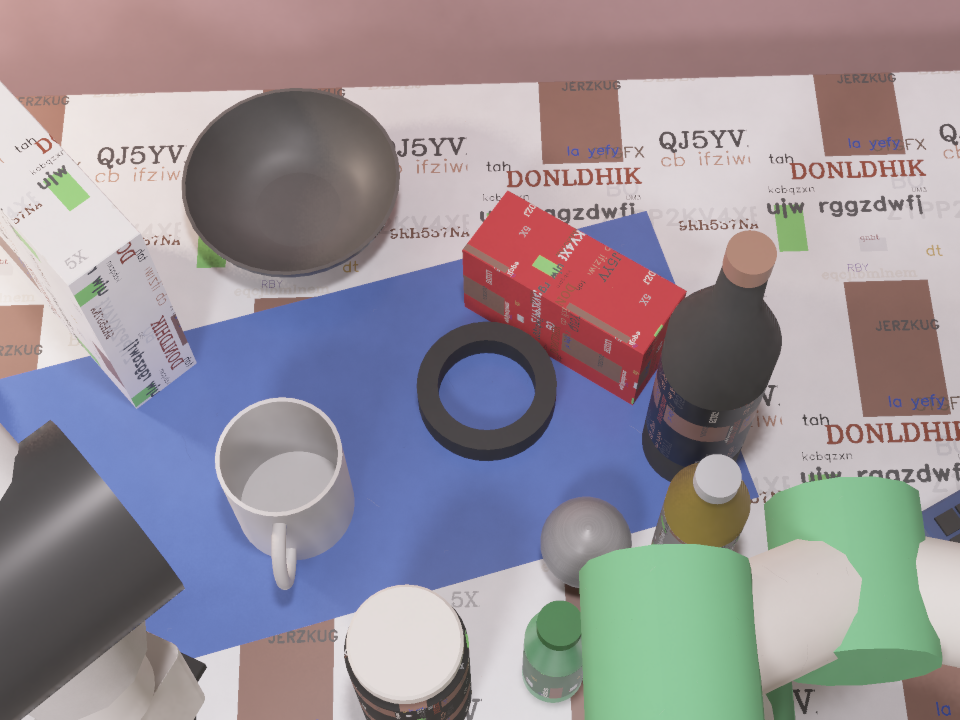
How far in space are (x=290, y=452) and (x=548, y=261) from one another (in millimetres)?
248

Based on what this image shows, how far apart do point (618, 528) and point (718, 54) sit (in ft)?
2.112

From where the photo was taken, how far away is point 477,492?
113.8 centimetres

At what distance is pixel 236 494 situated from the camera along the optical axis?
43.79 inches

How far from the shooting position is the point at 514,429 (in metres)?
1.133

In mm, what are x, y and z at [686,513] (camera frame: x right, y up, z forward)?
(138, -103, 995)

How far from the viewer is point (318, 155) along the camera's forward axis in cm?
125.7

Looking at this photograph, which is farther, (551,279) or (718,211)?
(718,211)

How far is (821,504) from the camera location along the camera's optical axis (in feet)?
2.596

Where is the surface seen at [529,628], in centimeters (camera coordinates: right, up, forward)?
(3.3, -17.8, 98.9)

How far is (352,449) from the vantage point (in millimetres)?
1154

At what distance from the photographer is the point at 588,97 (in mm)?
1290

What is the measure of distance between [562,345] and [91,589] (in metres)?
0.630

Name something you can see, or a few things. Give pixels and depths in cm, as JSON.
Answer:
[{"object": "bottle", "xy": [553, 652], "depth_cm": 96.8}, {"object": "mug", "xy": [286, 476], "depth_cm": 114.0}]

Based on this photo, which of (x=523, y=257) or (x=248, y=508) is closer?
(x=248, y=508)

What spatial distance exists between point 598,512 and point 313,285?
317 millimetres

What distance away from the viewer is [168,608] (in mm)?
1102

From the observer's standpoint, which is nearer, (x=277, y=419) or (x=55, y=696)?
(x=55, y=696)
